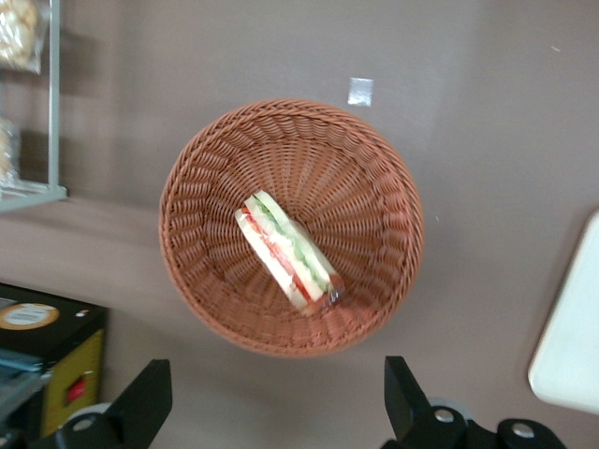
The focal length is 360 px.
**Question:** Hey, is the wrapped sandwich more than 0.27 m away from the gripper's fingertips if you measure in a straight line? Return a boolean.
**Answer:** false

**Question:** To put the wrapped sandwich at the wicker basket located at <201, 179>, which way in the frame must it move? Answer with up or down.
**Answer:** up

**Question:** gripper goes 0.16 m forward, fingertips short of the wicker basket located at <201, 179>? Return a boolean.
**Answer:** true

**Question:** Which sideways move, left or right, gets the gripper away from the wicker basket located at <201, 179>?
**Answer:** right

